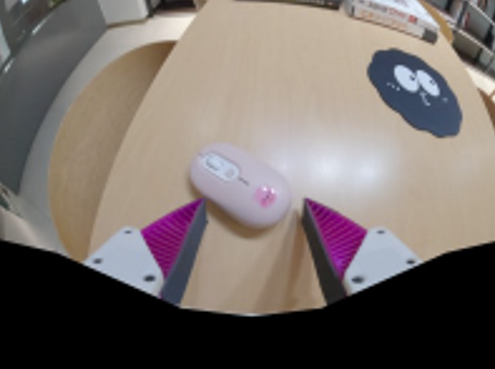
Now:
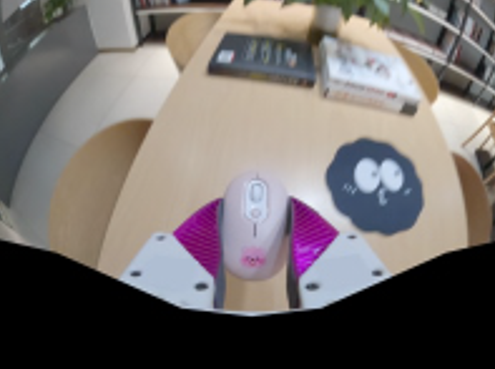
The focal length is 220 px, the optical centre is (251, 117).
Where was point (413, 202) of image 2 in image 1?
[452, 111]
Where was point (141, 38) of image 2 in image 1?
[152, 9]
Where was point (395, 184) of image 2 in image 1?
[433, 91]
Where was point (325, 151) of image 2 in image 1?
[362, 55]
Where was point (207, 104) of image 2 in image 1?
[237, 18]
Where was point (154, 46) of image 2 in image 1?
[165, 15]
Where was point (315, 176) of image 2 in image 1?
[358, 73]
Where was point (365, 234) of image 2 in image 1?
[418, 131]
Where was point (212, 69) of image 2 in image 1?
out of view
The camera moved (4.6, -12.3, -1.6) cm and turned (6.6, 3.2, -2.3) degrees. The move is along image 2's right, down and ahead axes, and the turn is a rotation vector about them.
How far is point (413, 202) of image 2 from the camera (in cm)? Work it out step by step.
Same point in image 1: (452, 111)
Lens distortion: too large to triangulate
Depth by eye ≈ 30.0 cm
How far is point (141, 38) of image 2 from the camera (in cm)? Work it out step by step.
Same point in image 1: (152, 9)
Lens distortion: too large to triangulate
Depth by eye ≈ 209.6 cm
